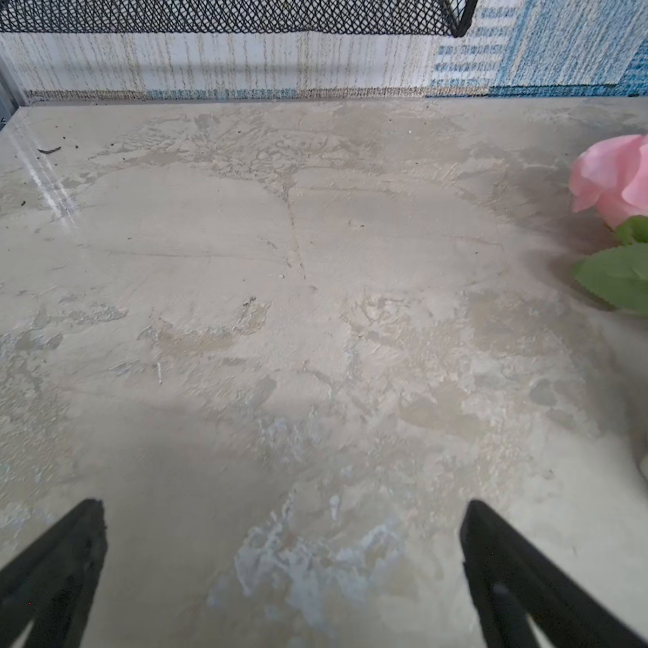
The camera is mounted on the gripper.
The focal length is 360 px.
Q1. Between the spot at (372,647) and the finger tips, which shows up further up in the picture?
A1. the finger tips

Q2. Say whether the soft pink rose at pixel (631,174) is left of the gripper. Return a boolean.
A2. false

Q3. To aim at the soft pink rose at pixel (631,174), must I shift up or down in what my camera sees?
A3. up

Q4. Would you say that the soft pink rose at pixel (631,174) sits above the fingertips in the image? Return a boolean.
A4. true

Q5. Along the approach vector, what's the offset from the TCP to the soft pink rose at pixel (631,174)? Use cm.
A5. 12.7 cm

